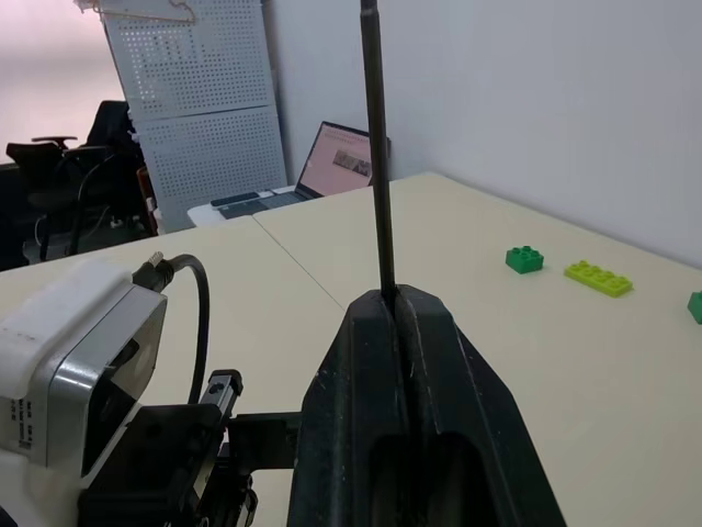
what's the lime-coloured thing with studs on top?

A toy building brick

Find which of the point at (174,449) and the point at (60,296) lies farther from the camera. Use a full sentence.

Checking the point at (174,449) against the point at (60,296), the farther from the camera turns out to be the point at (174,449).

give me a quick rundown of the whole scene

The view looks past a black gripper with a thin dark rod pointing up between its fingers, over a pale tabletop beside a white wall. A few green toy bricks sit on the right, and an open laptop is at the far side. A white perforated panel and a black office chair are in the background on the left.

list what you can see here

A gripper holding a dark rod, a camera-like device with a black cable, a few green toy bricks, an open laptop, a perforated panel, a black office chair and a pale table.

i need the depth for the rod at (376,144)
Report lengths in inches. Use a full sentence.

The rod at (376,144) has a depth from the camera of 3 inches.

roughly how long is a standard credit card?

About 8.6 cm

